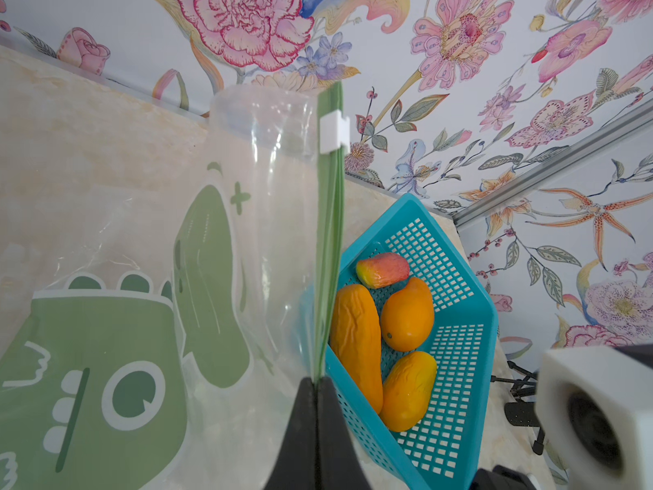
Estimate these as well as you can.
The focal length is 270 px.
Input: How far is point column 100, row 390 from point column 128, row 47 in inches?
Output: About 14.9 inches
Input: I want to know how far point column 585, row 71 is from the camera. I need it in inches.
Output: About 19.5 inches
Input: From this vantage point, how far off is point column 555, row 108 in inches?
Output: About 22.1 inches
